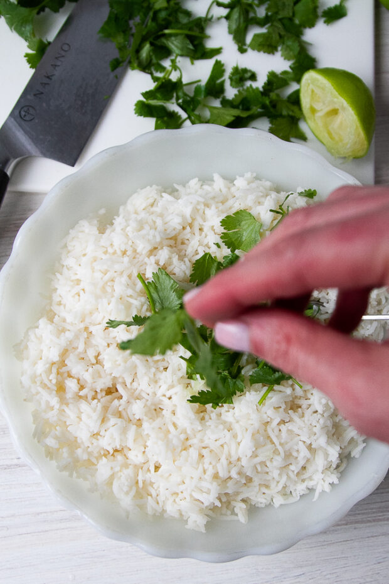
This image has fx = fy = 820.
When you look at this photo, can you tell me which of the two, the lime peel at 339,110 or the cilantro leaf at 157,333, is positioned farther away from the camera that took it? Answer in JSON. -> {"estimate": "lime peel"}
Quick one: depth of the spot at 305,353, in metres? Answer in JSON. -> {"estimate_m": 0.287}
the camera and the spot at 76,477 more than 0.82 m apart? Answer in JSON. -> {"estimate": false}
